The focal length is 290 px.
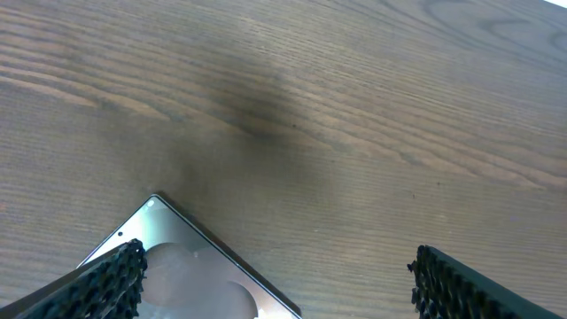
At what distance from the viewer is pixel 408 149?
321mm

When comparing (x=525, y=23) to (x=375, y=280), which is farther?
(x=525, y=23)

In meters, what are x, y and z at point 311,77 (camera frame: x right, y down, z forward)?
(0.028, -0.091, 0.317)

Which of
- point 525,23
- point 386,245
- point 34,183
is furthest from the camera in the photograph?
point 525,23

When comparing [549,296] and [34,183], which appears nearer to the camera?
[34,183]

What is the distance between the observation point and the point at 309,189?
276 millimetres

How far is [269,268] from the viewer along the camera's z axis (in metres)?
0.245

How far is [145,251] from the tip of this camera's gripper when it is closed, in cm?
16.2

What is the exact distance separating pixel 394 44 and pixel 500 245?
266 mm

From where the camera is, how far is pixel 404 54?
14.44 inches

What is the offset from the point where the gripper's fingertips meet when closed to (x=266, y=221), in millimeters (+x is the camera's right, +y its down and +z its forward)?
(-16, 21, 161)

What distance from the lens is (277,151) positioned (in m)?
0.280

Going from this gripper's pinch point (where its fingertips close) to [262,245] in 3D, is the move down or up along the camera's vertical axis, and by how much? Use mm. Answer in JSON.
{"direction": "down", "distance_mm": 41}

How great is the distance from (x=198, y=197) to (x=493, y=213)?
321mm

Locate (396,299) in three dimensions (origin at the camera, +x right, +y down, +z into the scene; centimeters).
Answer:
(10.2, 13.0, 26.5)

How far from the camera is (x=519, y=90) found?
405 millimetres

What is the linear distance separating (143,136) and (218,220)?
0.323 ft

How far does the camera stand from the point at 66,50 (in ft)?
0.842

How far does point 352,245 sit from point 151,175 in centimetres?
19.1

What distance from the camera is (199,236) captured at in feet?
0.748

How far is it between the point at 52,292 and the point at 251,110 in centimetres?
23.8

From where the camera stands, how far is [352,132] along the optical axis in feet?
1.013

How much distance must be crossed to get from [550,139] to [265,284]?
0.429 meters

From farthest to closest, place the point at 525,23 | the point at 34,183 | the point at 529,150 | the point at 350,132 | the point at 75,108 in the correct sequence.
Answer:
the point at 525,23
the point at 529,150
the point at 350,132
the point at 75,108
the point at 34,183

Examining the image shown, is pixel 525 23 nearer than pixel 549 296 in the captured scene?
No

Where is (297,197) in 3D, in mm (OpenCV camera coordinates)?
(11, 35, 271)

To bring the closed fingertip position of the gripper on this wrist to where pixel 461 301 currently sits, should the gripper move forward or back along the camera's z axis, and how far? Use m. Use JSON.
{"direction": "back", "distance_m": 0.019}
